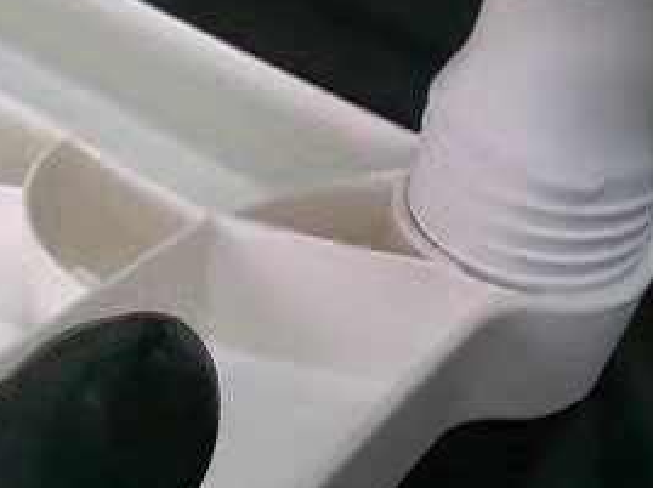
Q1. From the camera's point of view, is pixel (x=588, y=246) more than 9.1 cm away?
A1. Yes

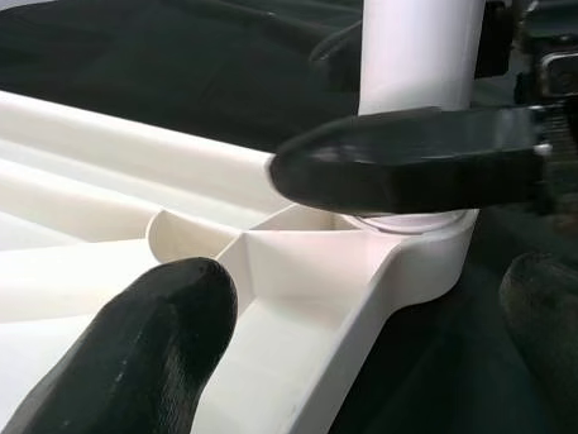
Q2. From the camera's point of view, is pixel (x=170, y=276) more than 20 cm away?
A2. No

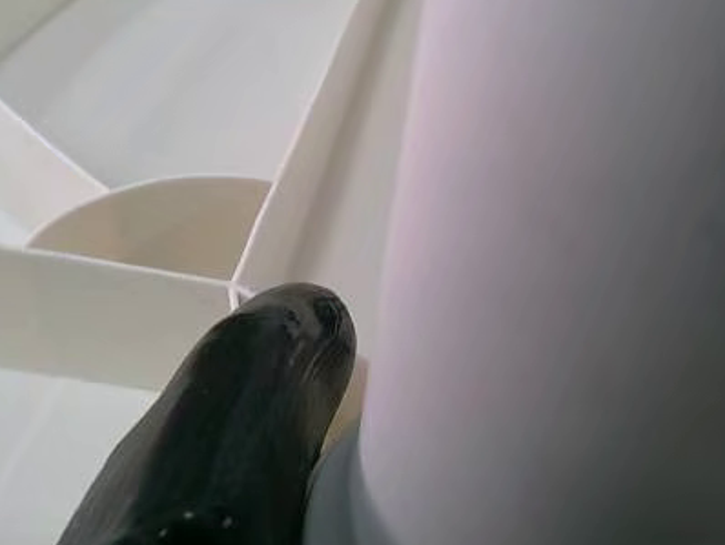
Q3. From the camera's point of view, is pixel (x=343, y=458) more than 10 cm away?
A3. No

